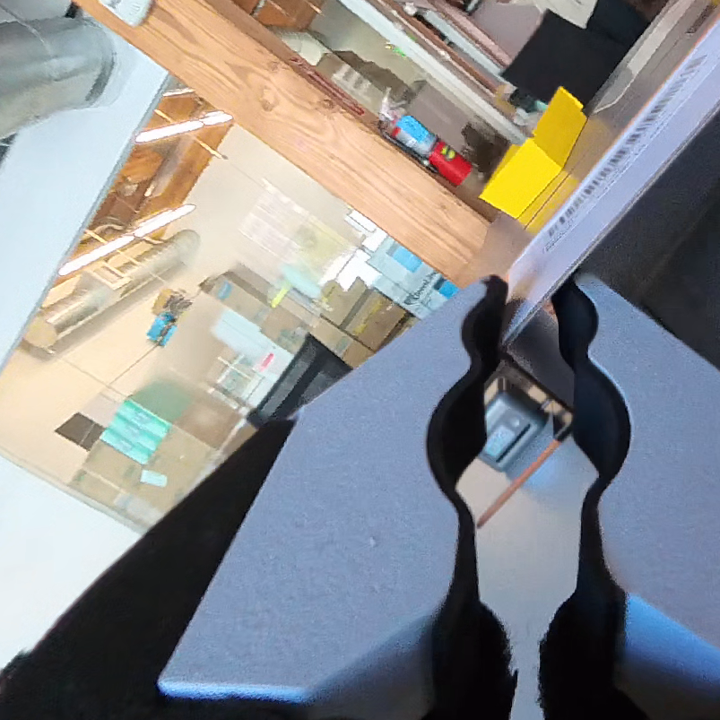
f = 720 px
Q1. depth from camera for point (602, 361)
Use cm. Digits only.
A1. 10.1

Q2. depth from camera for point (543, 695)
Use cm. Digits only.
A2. 41.5

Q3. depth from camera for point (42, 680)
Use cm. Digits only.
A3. 7.4

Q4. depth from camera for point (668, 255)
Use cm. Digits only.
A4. 39.7

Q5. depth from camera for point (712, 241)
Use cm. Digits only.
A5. 37.4

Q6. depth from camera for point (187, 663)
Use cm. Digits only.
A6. 7.2

